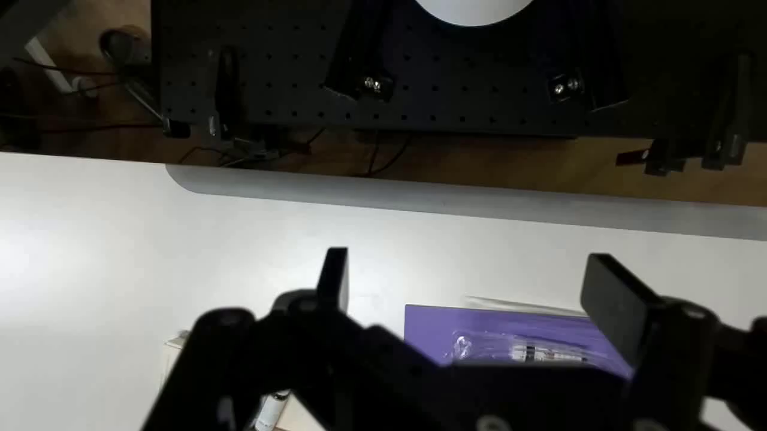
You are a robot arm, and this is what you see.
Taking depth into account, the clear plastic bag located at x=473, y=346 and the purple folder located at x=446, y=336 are 0.03 m apart.
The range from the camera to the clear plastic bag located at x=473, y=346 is 0.53 m.
